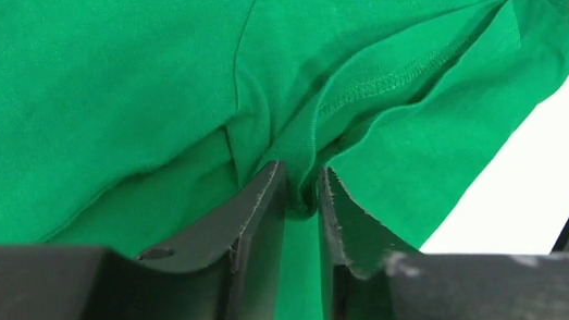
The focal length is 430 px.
With the gripper as reference, the green cloth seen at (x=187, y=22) sits to the left.
For the fingertips to be even with the green cloth, the arm must advance 46mm.
